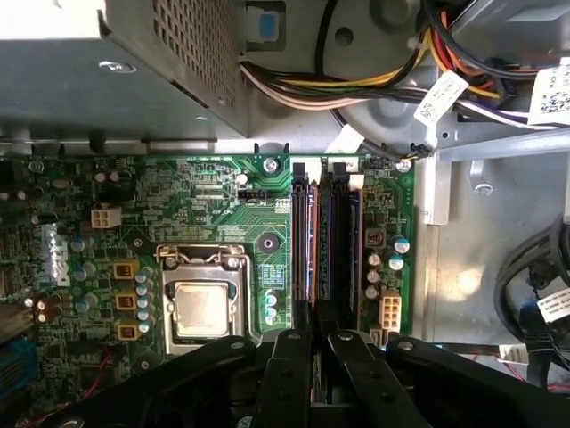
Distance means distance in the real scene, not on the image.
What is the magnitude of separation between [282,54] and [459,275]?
167 millimetres

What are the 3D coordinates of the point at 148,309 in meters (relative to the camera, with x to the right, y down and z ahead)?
(-0.079, 0.053, 0.202)

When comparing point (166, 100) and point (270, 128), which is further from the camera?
point (270, 128)

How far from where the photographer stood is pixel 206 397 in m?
0.097

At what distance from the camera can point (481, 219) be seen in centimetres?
21.0

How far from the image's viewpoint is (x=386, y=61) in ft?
0.636

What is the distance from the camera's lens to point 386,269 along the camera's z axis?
0.632 ft

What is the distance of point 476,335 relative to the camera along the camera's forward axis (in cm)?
21.9

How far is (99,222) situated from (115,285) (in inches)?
1.54

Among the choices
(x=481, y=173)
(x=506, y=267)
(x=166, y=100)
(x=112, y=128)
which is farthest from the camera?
(x=506, y=267)

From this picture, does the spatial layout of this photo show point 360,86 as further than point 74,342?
No

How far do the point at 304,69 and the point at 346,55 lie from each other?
2.5 centimetres

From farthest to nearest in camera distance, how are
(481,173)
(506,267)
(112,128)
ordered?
(506,267), (481,173), (112,128)

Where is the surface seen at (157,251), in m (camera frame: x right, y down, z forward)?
(-0.073, 0.019, 0.198)

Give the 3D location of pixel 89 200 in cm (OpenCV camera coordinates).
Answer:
(-11.2, -1.0, 19.9)

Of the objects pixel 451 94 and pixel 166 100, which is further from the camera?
pixel 451 94

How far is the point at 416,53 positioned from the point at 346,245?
0.100m

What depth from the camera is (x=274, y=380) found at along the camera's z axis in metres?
0.088

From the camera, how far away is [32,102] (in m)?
0.098

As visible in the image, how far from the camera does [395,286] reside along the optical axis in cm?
19.6

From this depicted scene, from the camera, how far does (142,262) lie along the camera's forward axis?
20.2cm

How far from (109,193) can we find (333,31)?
0.505ft
